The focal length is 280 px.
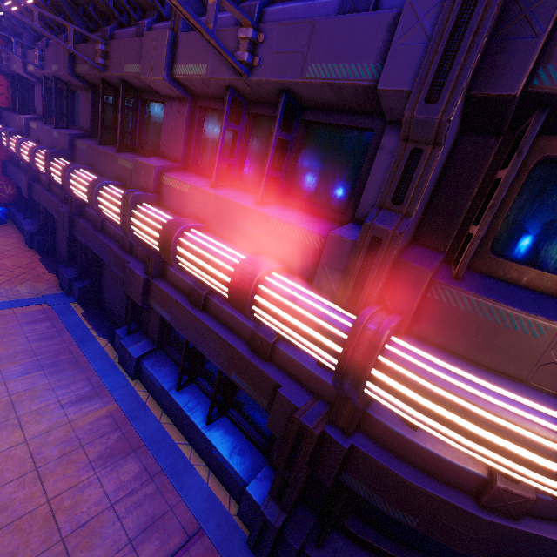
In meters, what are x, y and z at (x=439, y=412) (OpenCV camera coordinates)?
(1.41, 1.17, 2.45)

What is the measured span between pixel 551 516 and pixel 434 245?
3.50m

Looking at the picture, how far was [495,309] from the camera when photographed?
261cm

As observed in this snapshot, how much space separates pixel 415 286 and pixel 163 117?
624cm

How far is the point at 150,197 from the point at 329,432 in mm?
5279

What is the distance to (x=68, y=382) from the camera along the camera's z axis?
6820mm

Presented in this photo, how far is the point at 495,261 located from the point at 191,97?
5.88 m

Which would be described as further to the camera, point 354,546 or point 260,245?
point 354,546

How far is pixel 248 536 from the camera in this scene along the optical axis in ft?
15.6

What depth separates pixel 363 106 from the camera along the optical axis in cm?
342

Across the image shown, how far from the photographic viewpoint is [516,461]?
7.49ft

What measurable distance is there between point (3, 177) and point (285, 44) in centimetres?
1847

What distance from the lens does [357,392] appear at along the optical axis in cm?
283

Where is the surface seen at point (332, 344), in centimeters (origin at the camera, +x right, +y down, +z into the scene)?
(58, 71, 300)

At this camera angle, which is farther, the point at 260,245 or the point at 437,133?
the point at 260,245

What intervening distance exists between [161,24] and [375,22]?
16.1 feet

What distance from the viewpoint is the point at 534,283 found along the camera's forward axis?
288 cm

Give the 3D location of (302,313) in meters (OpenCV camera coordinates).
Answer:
(0.28, 0.41, 3.23)

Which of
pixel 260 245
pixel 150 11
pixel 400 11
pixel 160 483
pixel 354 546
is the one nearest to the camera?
pixel 400 11

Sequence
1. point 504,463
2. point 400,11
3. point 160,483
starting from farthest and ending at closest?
point 160,483 → point 400,11 → point 504,463

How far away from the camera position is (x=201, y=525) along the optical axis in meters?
4.87

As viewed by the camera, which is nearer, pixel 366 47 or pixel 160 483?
pixel 366 47

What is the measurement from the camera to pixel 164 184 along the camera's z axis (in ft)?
18.5
